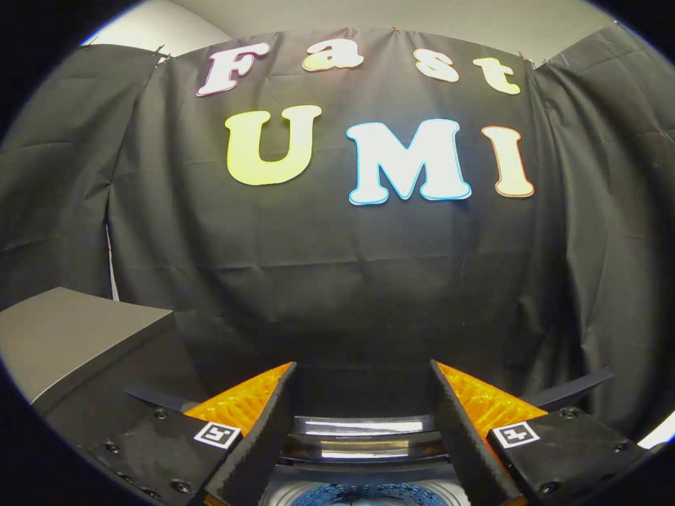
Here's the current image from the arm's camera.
Q: which is nearer, the spot at pixel (535, 174) or the spot at pixel (600, 265)
A: When the spot at pixel (535, 174) and the spot at pixel (600, 265) are compared by distance to the camera, the closer is the spot at pixel (600, 265).
Q: Is the spot at pixel (298, 250) less than 190 centimeters away from where the picture was taken?
A: yep
Q: How long would a straight line from the spot at pixel (298, 250) to the spot at pixel (507, 367) be?
A: The real-world distance between the spot at pixel (298, 250) and the spot at pixel (507, 367) is approximately 89.5 centimeters.
Q: Find the depth of the spot at pixel (288, 84).
A: The estimated depth of the spot at pixel (288, 84) from the camera is 76.5 centimeters.
Q: Checking: how far is the spot at pixel (507, 367) from my camera right now?
A: As far as I can tell, the spot at pixel (507, 367) is 76.8 centimeters from the camera.
Q: camera to the spot at pixel (198, 161) distance pls
A: The estimated depth of the spot at pixel (198, 161) from the camera is 76.5 centimeters.
Q: Please verify whether the lens is less than 30 centimeters from the spot at pixel (150, 207).
A: nope
